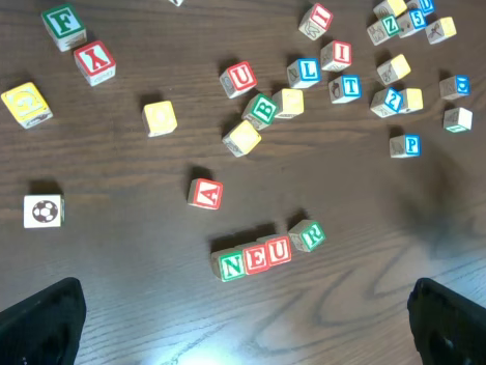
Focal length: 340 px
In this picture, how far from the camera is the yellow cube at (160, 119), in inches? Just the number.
14.2
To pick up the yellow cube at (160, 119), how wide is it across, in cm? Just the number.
3.3
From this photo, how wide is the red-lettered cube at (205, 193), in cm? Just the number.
3.6
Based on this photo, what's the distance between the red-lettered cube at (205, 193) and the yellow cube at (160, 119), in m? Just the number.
0.093
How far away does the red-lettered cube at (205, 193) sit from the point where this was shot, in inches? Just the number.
14.7
